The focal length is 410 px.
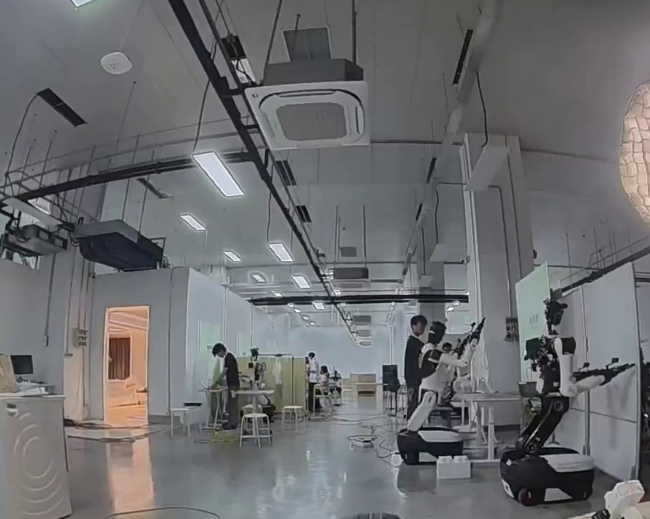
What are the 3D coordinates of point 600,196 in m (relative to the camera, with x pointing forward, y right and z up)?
(7.106, 5.565, 1.581)

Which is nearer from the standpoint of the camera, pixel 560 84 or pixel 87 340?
pixel 560 84

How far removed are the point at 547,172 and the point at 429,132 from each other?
2562 mm

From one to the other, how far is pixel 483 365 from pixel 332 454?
2778 millimetres

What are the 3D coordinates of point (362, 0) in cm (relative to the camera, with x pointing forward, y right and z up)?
(433.2, 34.9, 315.7)

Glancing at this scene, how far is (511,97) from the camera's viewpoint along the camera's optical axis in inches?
225.26

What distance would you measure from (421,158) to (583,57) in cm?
354.9

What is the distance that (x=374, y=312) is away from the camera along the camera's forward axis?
26.029ft

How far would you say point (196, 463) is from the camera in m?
4.008

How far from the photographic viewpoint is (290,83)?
3.219 metres

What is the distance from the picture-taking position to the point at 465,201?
6.740 metres

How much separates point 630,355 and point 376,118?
534.6cm

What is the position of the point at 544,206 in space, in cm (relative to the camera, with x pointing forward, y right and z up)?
(743.0, 434.3, 124.2)

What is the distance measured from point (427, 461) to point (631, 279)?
106.33 inches

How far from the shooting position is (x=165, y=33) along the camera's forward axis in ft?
15.285

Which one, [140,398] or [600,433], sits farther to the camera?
[140,398]

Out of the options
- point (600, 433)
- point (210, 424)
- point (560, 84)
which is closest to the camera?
point (600, 433)

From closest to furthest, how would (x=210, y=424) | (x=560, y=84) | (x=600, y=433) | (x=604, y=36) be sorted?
(x=600, y=433) < (x=604, y=36) < (x=560, y=84) < (x=210, y=424)

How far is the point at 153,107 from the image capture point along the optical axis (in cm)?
598.1

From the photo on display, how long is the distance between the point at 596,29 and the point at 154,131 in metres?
6.763

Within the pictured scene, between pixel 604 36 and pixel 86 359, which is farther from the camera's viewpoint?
pixel 86 359

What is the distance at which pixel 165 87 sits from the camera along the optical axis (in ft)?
18.382

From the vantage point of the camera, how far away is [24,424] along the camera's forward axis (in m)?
1.872
